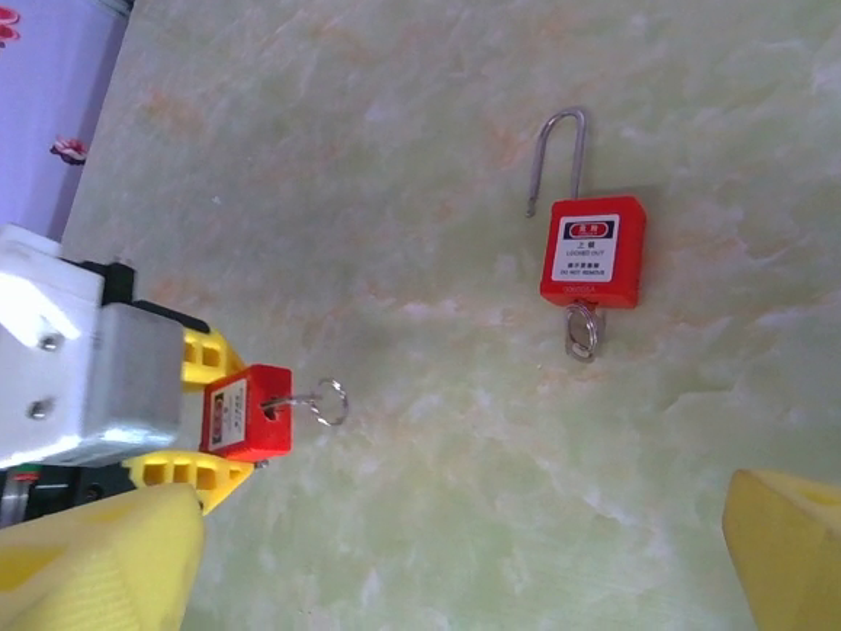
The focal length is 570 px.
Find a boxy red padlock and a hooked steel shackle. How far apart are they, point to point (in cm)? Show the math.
Boxy red padlock: pixel (597, 234), depth ≈ 24.2 cm
Hooked steel shackle: pixel (578, 114), depth ≈ 28.5 cm
Gap in the image plane ≈ 6.5 cm
Depth gap = 28.5 - 24.2 = 4.3 cm
Distance = √(gap in the image plane² + depth gap²) = √(6.5² + 4.3²) = 7.8 cm
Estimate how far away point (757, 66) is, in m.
0.24
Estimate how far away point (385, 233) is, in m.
0.34
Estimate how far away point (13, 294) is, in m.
0.16
